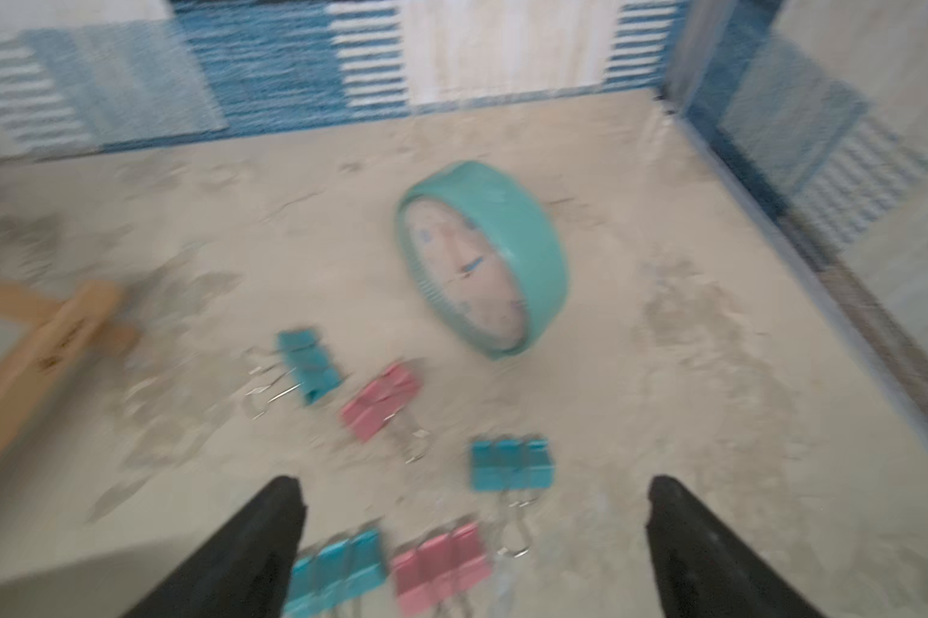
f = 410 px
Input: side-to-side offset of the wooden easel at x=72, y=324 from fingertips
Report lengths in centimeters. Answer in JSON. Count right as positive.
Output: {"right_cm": -25.6}
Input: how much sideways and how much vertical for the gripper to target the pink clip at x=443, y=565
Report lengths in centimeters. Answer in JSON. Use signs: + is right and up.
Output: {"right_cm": -1.8, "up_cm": -15.0}
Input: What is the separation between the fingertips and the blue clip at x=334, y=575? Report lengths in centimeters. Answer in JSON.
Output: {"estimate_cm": 18.1}
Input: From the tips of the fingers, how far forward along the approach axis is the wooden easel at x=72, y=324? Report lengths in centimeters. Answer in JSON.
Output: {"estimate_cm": 15.1}
